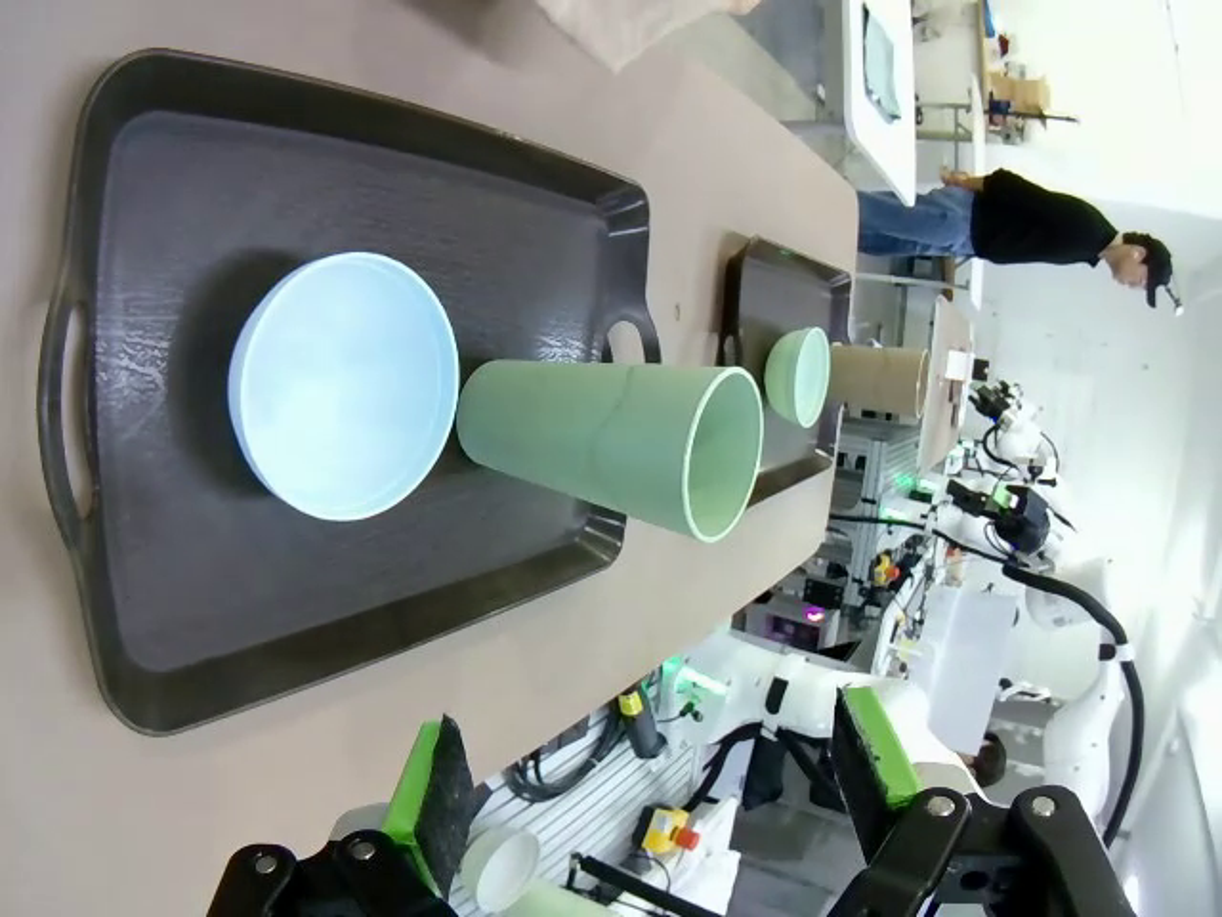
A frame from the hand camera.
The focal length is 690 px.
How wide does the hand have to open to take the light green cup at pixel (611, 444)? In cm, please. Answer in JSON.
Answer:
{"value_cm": 7.5}
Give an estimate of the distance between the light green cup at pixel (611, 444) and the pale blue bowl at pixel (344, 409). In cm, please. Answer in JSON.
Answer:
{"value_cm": 12.9}
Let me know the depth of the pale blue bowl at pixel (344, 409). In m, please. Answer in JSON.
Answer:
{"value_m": 0.314}
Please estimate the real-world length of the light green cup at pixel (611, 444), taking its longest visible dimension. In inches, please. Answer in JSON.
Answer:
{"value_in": 7.0}
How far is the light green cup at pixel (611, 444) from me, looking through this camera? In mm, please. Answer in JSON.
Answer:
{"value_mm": 331}
